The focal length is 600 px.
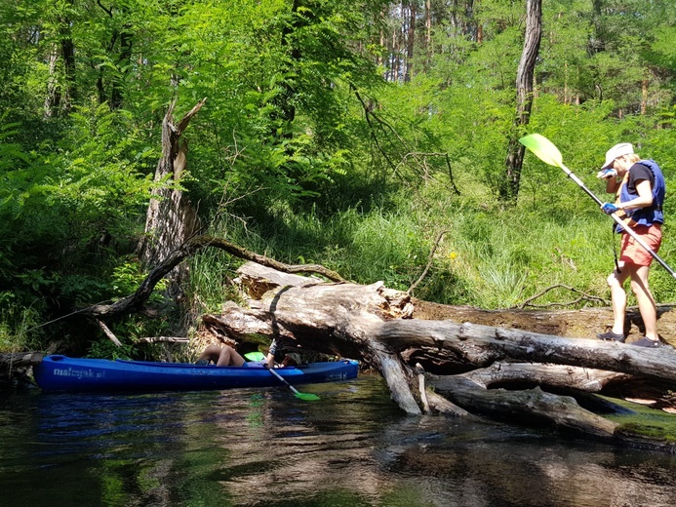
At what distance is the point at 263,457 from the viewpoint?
4.14 metres

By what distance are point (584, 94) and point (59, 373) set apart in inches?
922

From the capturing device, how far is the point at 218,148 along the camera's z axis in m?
9.31

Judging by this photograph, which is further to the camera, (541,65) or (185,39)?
(541,65)

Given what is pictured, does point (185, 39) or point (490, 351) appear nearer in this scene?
point (490, 351)

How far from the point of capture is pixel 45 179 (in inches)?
289

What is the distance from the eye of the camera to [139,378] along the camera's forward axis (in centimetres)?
663

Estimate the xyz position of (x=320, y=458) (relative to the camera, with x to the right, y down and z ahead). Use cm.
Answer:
(-12, 141, 411)

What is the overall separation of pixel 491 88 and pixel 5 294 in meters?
14.9

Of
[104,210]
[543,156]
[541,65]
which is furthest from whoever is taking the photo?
[541,65]

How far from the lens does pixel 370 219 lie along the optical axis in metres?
10.8

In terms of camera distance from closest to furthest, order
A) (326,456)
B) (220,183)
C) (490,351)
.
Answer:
(326,456) < (490,351) < (220,183)

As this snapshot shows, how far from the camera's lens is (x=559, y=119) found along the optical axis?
1305cm

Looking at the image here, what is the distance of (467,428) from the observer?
5.03 m

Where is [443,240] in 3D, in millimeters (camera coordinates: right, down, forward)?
(1760, -220, 10008)

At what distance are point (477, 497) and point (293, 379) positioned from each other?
14.2 feet

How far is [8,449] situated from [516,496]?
3461mm

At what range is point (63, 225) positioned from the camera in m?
7.55

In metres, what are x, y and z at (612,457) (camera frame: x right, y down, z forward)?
(1.94, 1.45, 4.24)

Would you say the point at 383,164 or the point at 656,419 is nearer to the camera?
the point at 656,419

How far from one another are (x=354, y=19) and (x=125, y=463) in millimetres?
9558

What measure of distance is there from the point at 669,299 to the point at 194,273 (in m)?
6.53

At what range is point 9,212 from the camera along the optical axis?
7156mm
